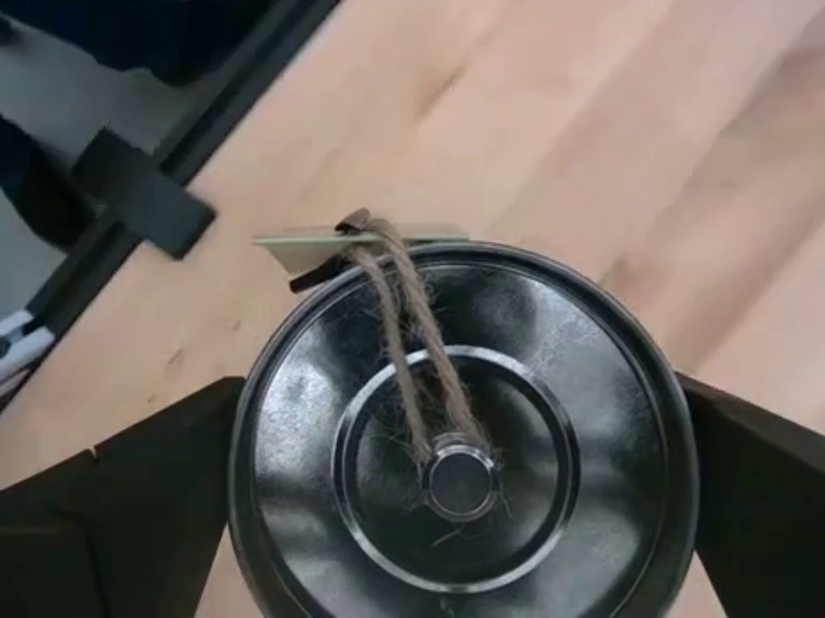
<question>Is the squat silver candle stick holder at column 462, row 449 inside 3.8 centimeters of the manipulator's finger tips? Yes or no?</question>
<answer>yes</answer>
